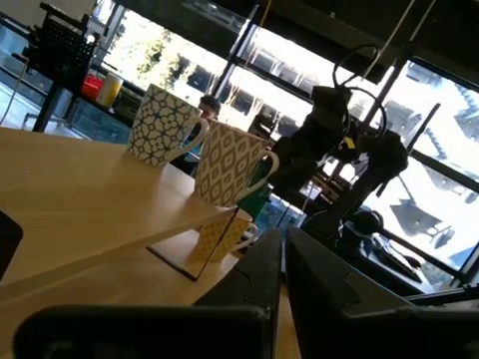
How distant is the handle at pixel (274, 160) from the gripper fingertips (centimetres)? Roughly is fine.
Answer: 35
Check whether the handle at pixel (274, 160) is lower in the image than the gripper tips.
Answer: no
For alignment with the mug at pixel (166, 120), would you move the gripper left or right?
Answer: left
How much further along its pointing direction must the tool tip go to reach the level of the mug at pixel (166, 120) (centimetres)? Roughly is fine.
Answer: 37
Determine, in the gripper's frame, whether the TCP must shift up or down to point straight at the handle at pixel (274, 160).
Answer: down
